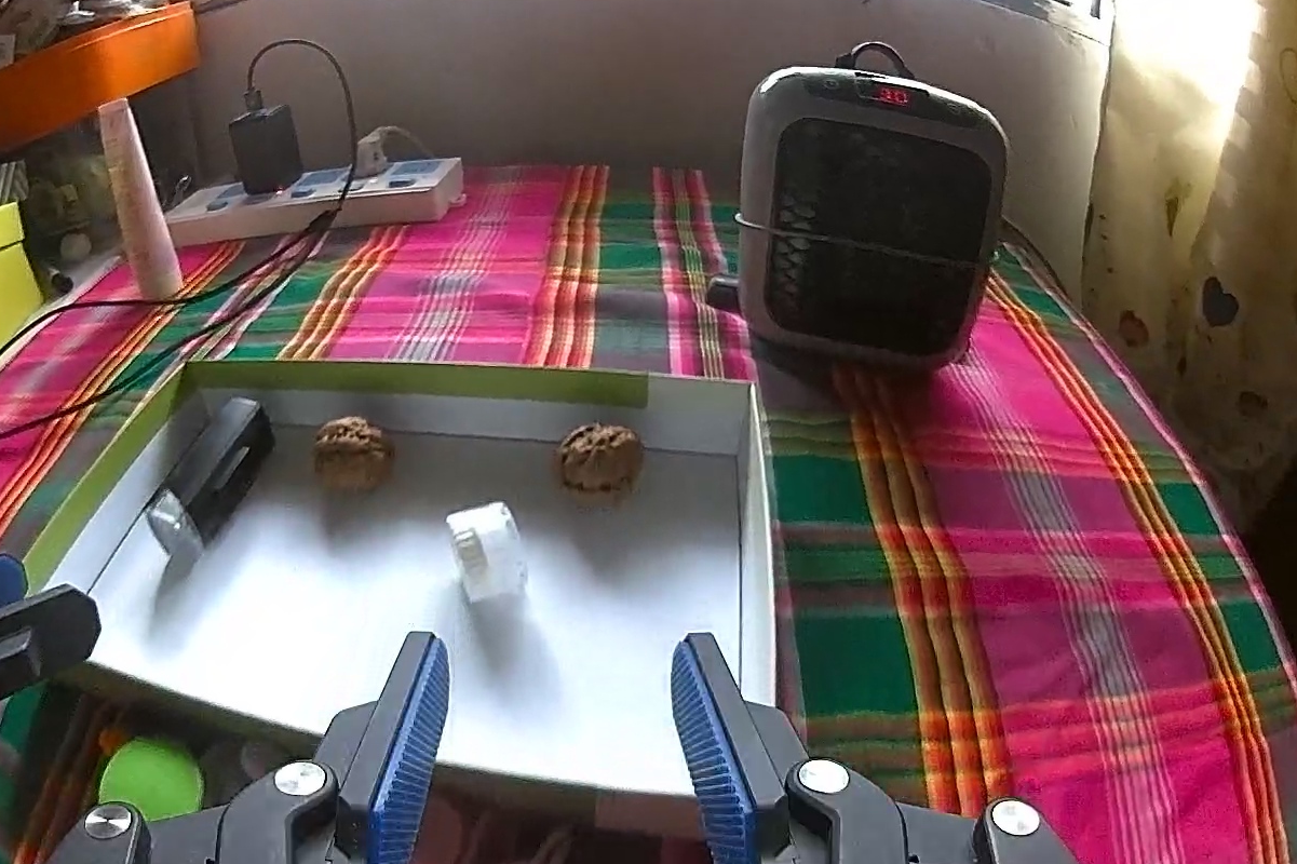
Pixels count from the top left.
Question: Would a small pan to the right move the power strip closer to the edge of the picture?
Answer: yes

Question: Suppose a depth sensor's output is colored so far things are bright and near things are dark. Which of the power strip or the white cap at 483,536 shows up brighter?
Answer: the power strip

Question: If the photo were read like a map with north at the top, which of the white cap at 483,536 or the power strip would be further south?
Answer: the white cap

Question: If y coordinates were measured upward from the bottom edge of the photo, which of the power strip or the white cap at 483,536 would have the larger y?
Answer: the power strip

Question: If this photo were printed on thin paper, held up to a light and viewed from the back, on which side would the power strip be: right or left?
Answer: right

